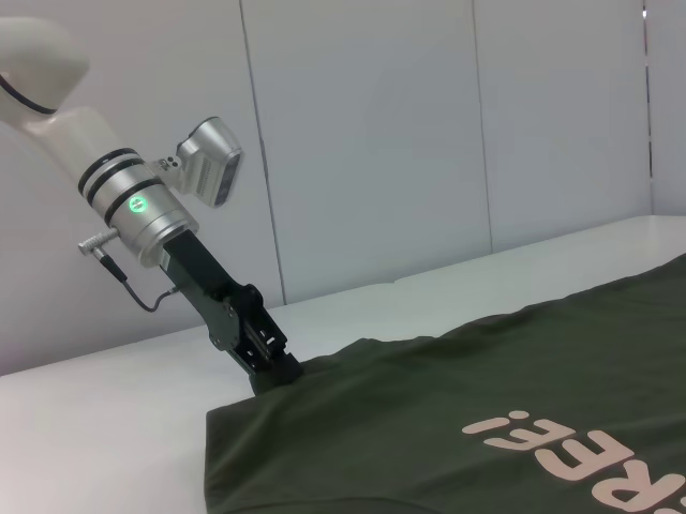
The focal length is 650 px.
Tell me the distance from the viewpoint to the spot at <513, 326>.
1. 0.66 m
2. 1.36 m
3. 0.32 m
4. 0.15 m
1. 0.66 m
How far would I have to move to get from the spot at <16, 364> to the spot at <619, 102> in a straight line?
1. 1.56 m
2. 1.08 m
2. 1.08 m
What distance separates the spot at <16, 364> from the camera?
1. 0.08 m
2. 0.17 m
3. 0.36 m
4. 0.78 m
4. 0.78 m
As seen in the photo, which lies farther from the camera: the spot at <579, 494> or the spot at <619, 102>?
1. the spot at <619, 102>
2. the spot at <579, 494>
1. the spot at <619, 102>
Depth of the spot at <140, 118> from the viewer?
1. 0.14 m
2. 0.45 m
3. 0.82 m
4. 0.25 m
3. 0.82 m
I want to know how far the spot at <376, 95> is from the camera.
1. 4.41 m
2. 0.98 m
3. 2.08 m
2. 0.98 m
